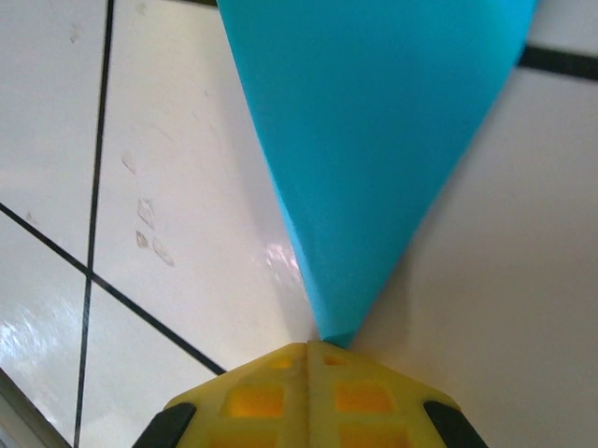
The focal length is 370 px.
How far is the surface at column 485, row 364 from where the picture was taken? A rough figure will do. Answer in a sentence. From where the picture was taken, the surface at column 485, row 364 is about 7 cm away.
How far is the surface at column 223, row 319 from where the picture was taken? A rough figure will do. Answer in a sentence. From where the picture was taken, the surface at column 223, row 319 is about 11 cm away.
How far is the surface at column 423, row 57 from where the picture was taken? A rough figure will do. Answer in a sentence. From where the picture was taken, the surface at column 423, row 57 is about 6 cm away.
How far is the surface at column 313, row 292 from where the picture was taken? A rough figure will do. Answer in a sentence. From where the picture was taken, the surface at column 313, row 292 is about 9 cm away.
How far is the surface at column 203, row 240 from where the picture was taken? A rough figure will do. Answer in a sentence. From where the picture was taken, the surface at column 203, row 240 is about 11 cm away.
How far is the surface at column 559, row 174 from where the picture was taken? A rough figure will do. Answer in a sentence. From where the picture was taken, the surface at column 559, row 174 is about 6 cm away.
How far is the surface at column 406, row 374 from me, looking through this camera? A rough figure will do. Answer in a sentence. Seen from the camera, the surface at column 406, row 374 lies at a depth of 8 cm.
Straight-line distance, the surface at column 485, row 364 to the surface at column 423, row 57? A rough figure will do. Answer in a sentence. The actual distance between the surface at column 485, row 364 and the surface at column 423, row 57 is close to 6 cm.
